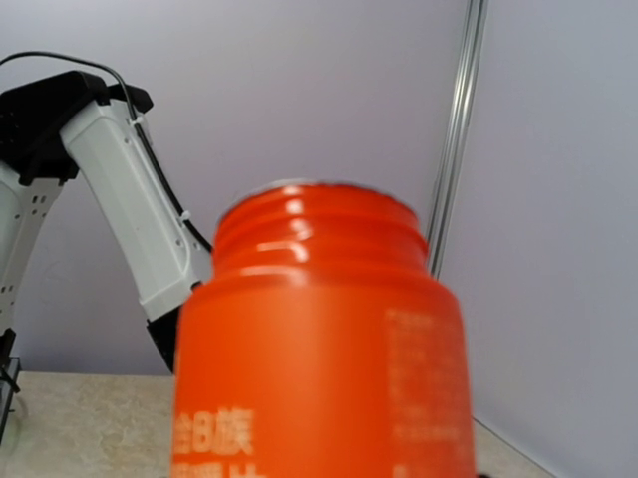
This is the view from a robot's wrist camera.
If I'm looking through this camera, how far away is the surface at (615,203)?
25.8 in.
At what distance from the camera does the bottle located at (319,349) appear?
2.6 in.
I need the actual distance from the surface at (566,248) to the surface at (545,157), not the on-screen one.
6.2 in.
